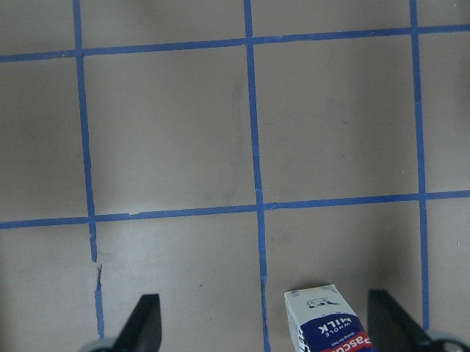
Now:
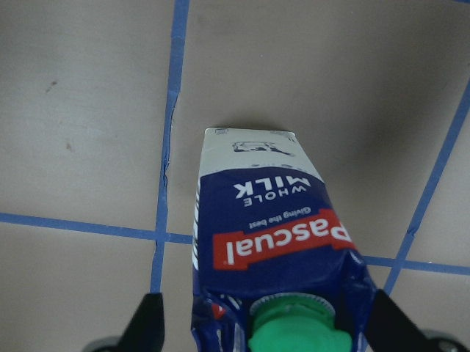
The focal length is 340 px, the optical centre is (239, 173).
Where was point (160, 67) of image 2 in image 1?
[255, 265]
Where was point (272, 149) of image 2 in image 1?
[327, 302]
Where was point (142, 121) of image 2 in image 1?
[248, 296]
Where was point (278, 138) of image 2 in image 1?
[327, 292]
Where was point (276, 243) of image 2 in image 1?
[345, 350]
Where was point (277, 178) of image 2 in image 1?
[336, 320]
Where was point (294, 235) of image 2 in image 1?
[350, 345]
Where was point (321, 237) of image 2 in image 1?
[361, 344]
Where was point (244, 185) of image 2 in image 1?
[322, 326]
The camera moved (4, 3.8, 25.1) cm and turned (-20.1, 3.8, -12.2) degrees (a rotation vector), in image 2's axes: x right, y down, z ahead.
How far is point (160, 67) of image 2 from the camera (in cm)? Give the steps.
Match in image 1: (255, 265)
Lens distortion: small
Without the rotation = (255, 265) rotated by (20.1, -3.8, 12.2) degrees = (226, 143)
Parallax in y = 143 - 67 = 76 px
Pixels from centre = 143 - 173 = -30 px
Depth = (focal length * move down - pixels from centre * move ahead) / parallax = (340 * 3.8 - (-30) * 25.1) / 76 = (1292 - (-753)) / 76 = 2045 / 76 = 26.9 cm
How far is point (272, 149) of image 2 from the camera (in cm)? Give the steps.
Match in image 1: (327, 302)
Lens distortion: small
Without the rotation = (327, 302) rotated by (20.1, -3.8, 12.2) degrees = (283, 189)
Parallax in y = 189 - 149 = 40 px
Pixels from centre = 189 - 173 = 16 px
Depth = (focal length * move down - pixels from centre * move ahead) / parallax = (340 * 3.8 - 16 * 25.1) / 40 = (1292 - 401.6) / 40 = 890.4 / 40 = 22.3 cm
